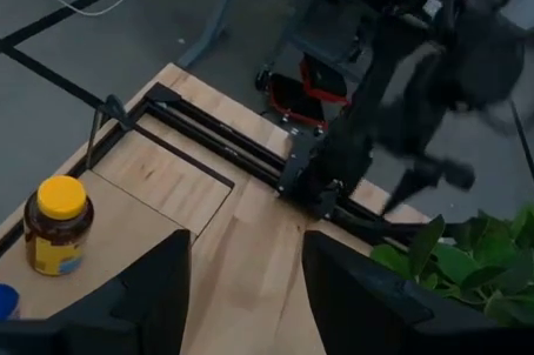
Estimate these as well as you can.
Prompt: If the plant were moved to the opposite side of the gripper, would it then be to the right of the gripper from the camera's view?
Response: no

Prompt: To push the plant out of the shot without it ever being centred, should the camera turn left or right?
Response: left

